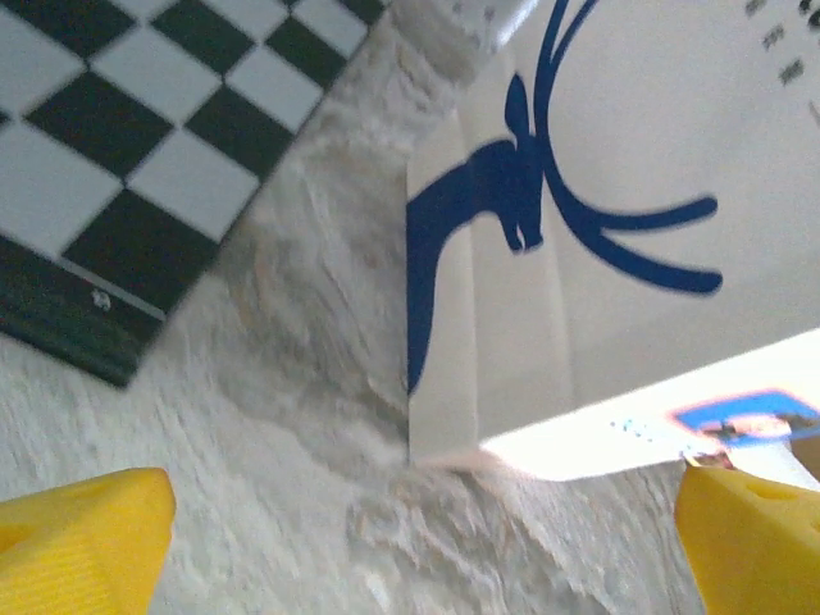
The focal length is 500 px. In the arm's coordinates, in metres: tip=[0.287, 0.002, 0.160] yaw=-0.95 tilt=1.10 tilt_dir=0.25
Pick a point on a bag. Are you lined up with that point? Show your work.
Bag: pixel (613, 212)
Going straight down, the gripper lands at: (213, 552)
Error right in the picture ≈ 0.086 m
Error up in the picture ≈ 0.110 m
Picture right, in the arm's axes = (cos(yaw), sin(yaw)) = (cos(-0.95), sin(-0.95)) = (0.582, -0.813)
Picture up, in the arm's axes = (-sin(yaw), cos(yaw)) = (0.813, 0.582)
Move = error right * picture right + error up * picture up = 0.086 * (0.582, -0.813) + 0.110 * (0.813, 0.582) = (0.139, -0.006) m
Target = tip + move = (0.287, 0.002) + (0.139, -0.006) = (0.426, -0.004) m
Length of the move = sqrt(0.139^2 + (-0.006)^2) = 0.139 m
Lined up (within 0.02 m)? 0.139 >= 0.02, so no
